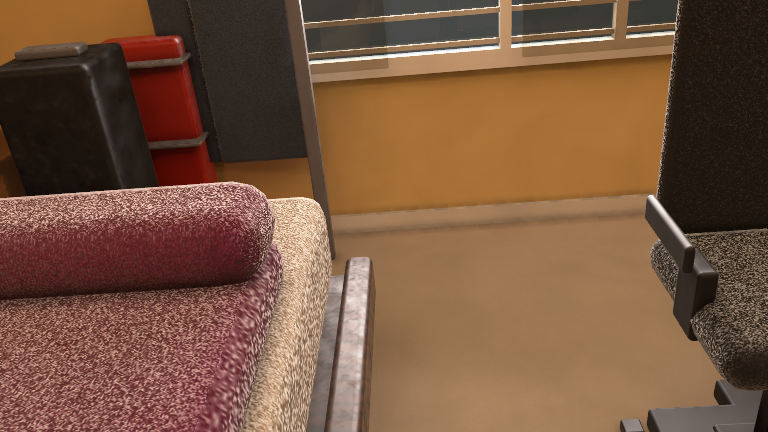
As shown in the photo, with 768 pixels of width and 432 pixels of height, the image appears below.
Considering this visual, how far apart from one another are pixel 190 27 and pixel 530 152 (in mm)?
1371

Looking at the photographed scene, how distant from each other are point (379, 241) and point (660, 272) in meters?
1.446

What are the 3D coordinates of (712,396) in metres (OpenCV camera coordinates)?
(0.902, 0.496, 1.839)

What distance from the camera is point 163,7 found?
232.8 centimetres

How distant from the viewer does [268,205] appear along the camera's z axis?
1.285m

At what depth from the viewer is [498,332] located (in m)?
2.166

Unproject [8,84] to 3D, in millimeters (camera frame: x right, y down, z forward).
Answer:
(-1052, -368, 1876)

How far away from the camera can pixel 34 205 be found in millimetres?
1252

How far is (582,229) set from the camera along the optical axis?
2704 mm

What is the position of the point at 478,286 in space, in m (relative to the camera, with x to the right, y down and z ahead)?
(0.340, 0.254, 2.409)

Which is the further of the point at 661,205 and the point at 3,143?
the point at 3,143

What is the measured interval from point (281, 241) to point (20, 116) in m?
0.953

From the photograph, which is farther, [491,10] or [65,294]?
[491,10]

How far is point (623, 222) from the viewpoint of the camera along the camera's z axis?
2725 mm

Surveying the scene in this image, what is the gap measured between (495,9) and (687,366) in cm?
134.2

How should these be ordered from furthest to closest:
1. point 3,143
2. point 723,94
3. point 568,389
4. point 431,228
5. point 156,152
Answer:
point 431,228 > point 156,152 > point 3,143 > point 568,389 > point 723,94

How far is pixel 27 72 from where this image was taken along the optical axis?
6.118 feet

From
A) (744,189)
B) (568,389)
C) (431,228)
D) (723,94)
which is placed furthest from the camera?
(431,228)

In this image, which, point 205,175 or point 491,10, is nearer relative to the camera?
point 491,10

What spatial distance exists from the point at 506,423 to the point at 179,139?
5.021 ft

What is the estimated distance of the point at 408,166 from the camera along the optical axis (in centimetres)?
272.0

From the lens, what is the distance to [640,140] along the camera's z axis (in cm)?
265.0

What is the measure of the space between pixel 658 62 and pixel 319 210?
1529 mm
